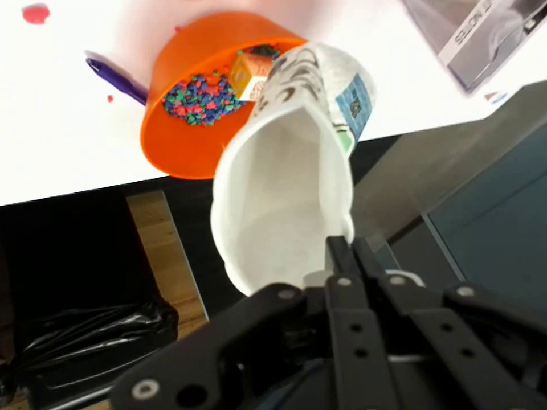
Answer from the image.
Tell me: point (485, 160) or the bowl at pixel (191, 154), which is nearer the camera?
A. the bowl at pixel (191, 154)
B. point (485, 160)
A
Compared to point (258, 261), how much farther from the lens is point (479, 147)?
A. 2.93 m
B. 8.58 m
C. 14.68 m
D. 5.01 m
A
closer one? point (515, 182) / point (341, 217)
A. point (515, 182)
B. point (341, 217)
B
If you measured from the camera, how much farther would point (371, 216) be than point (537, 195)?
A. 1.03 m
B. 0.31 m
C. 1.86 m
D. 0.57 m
D
